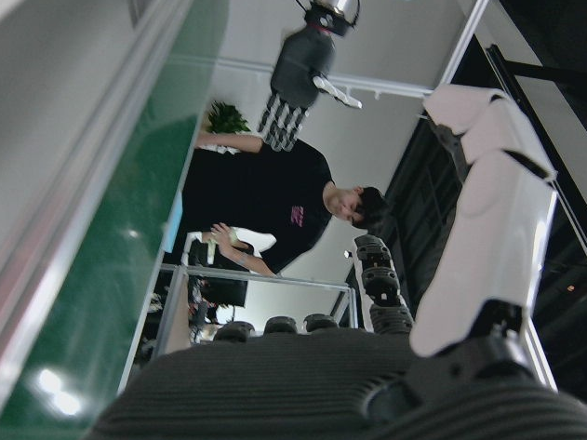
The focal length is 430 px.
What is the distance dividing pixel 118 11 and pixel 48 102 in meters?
0.33

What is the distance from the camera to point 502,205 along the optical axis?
0.273ft

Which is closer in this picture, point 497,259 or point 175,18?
point 497,259

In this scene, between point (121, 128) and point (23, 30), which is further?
point (23, 30)

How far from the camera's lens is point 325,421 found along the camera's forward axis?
7.4cm

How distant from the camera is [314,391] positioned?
3.25 inches

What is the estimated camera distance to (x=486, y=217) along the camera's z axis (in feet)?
0.28

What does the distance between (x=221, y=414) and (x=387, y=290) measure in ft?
0.43

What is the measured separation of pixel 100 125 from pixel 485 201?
14.56 inches

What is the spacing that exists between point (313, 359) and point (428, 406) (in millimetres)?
30

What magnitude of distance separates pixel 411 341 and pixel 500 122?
5.4 centimetres

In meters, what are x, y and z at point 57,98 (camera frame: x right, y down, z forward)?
(-0.369, -0.190, 0.672)

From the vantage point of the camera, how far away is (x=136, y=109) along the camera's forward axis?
42.7cm

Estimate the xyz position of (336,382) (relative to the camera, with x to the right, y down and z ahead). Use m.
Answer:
(0.008, 0.032, 0.085)

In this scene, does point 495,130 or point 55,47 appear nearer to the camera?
point 495,130

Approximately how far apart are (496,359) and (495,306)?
11mm

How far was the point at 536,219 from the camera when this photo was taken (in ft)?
0.27

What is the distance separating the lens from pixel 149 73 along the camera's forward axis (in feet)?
1.52

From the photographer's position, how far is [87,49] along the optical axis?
75.6 centimetres

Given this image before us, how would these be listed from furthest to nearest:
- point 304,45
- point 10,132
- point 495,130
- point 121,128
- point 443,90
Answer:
1. point 304,45
2. point 10,132
3. point 121,128
4. point 443,90
5. point 495,130

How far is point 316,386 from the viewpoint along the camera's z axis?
8.4 cm

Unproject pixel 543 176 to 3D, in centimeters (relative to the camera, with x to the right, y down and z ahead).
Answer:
(5.1, -0.9, 8.8)

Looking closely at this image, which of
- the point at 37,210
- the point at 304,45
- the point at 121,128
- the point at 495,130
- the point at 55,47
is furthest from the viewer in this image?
the point at 304,45
